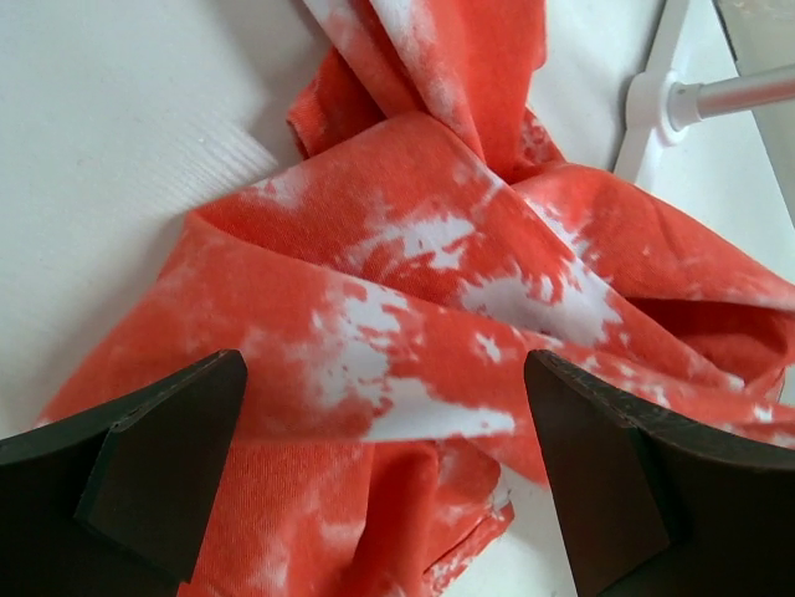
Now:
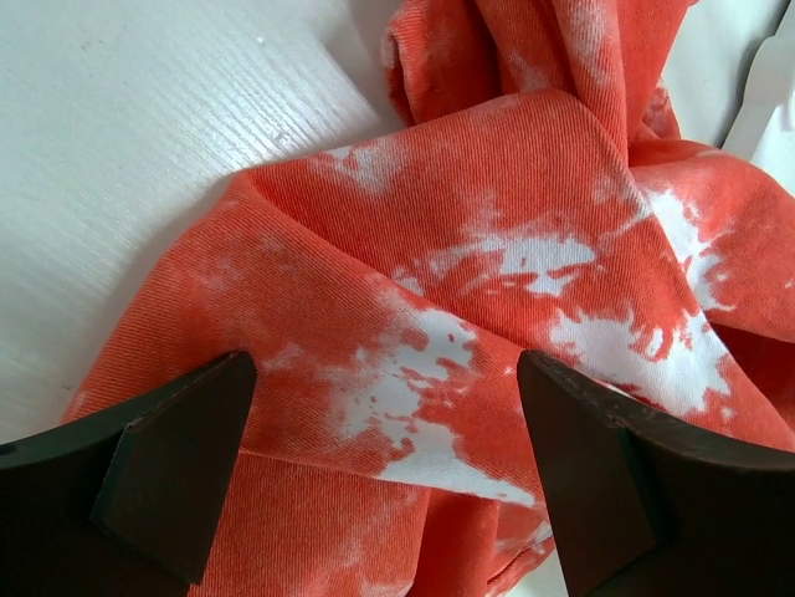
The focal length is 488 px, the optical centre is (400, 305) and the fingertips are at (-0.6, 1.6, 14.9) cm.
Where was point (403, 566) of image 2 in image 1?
[355, 508]
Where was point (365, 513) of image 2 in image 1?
[320, 468]
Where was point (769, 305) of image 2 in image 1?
[637, 270]
